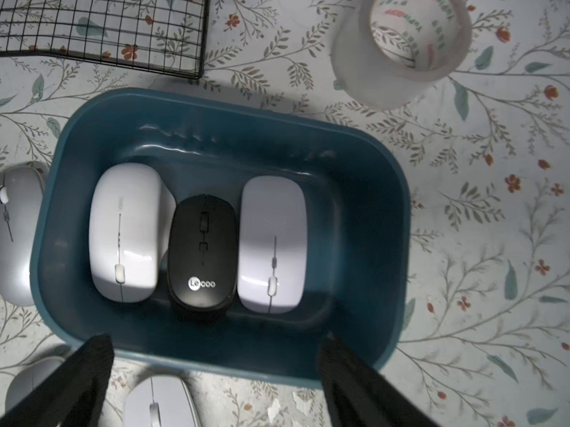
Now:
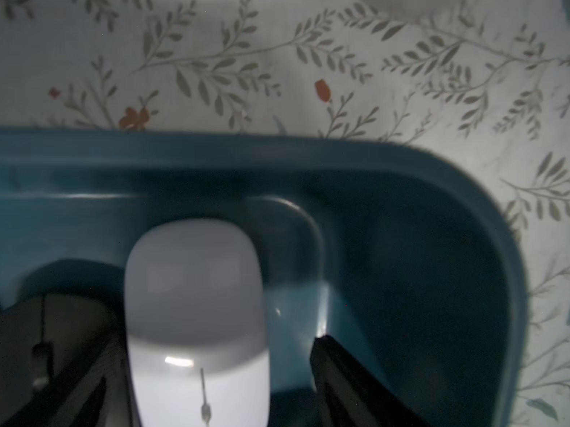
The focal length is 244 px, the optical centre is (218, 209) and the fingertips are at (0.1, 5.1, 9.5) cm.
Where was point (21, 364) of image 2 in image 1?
[195, 218]
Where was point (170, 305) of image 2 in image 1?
[263, 209]
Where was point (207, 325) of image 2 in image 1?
[280, 220]
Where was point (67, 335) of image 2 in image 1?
[215, 211]
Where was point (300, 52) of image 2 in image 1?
[327, 117]
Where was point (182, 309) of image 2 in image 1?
[268, 211]
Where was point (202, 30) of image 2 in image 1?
[284, 104]
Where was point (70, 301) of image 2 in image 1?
[216, 199]
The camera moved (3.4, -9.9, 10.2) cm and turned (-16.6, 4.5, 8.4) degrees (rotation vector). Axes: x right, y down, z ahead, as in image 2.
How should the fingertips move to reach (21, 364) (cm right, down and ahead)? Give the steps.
In image 1: (195, 218)
Lens distortion: small
Corrected for the turn = (195, 218) rotated by (16.6, -4.5, -8.4) degrees = (171, 151)
Disparity in y = 151 − 364 = -213 px
Pixels from centre = 151 − 209 = -58 px
Depth = (focal length × move down − pixels from centre × move ahead) / disparity = (244 × (-9.9) − (-58) × 10.2) / (-213) = (-2415.6 − (-591.6)) / (-213) = -1824 / (-213) = 8.6 cm
Right of the camera ≈ -7.0 cm
Down from the camera ≈ 5.1 cm
From the fingertips = (right, down, depth) − fingertips = (-7.0, 5.1, 8.6) − (0.1, 5.1, 9.5) = (-7.1, 0.0, -0.9) cm
Is that point where the fingertips would close? no
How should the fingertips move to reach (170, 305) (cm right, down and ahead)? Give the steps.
In image 1: (263, 209)
Lens distortion: small
Corrected for the turn = (263, 209) rotated by (16.6, -4.5, -8.4) degrees = (239, 131)
Disparity in y = 131 − 305 = -174 px
Pixels from centre = 131 − 209 = -78 px
Depth = (focal length × move down − pixels from centre × move ahead) / disparity = (244 × (-9.9) − (-78) × 10.2) / (-174) = (-2415.6 − (-795.6)) / (-174) = -1620 / (-174) = 9.3 cm
Right of the camera ≈ -1.8 cm
Down from the camera ≈ 3.4 cm
From the fingertips = (right, down, depth) − fingertips = (-1.8, 3.4, 9.3) − (0.1, 5.1, 9.5) = (-1.9, -1.7, -0.2) cm
Is that point where the fingertips would close? maybe
